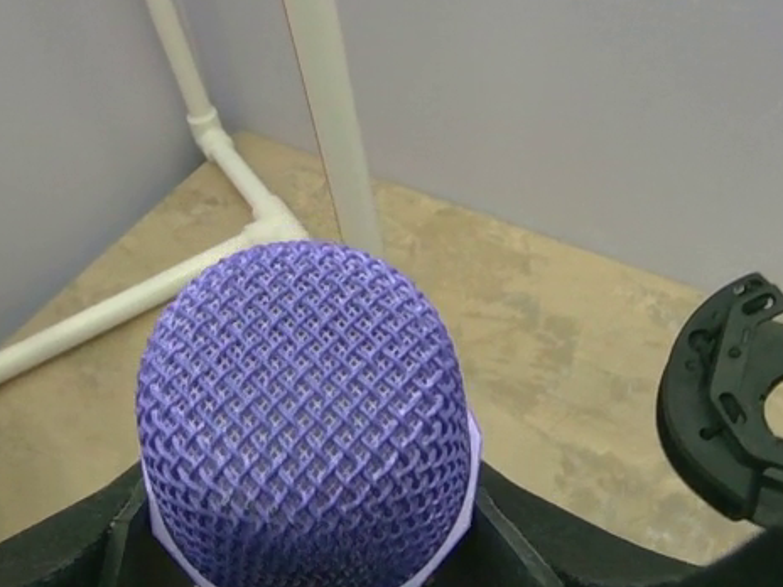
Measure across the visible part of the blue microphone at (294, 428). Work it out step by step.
Actual size ≈ 4.9 cm
Opposite edges: (157, 324), (452, 547)
Apparent size = √((452 - 157)² + (547 - 324)²) = 370 px
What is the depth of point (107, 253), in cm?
74.0
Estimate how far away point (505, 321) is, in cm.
60.0
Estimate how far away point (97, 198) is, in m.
0.750
